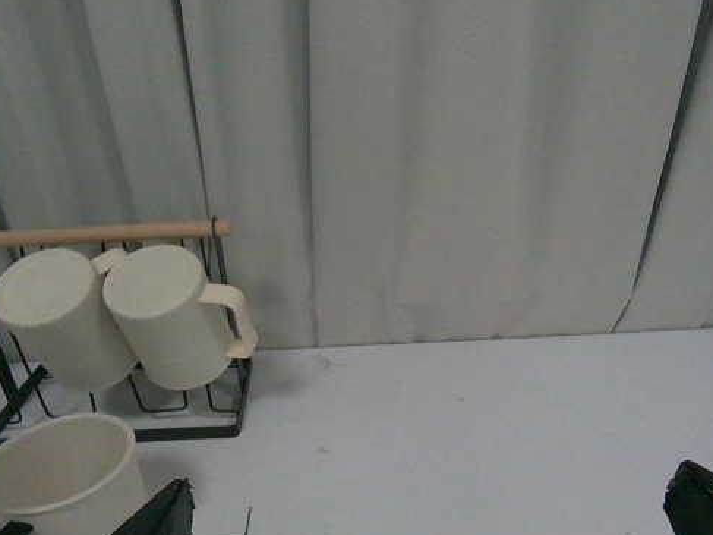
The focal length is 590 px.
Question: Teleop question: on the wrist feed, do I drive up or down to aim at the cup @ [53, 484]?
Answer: Down

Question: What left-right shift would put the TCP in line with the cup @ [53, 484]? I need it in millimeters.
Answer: 223 mm left

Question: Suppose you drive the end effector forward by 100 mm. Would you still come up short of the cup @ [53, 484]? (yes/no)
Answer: Yes

